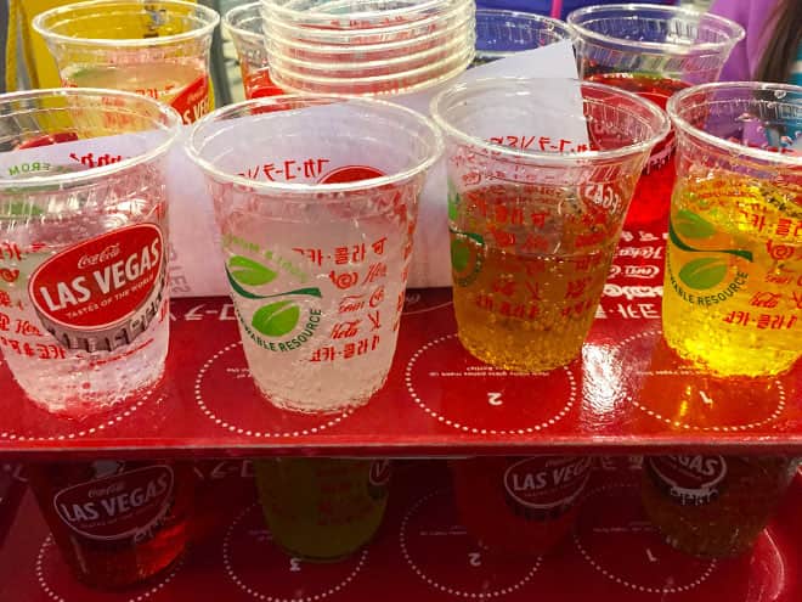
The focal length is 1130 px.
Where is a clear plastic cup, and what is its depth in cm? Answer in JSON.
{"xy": [316, 237], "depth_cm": 33.7}
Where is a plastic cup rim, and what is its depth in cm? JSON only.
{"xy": [311, 186], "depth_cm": 31.9}
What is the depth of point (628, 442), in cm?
35.7
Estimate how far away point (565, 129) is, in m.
0.403
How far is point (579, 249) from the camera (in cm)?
36.6
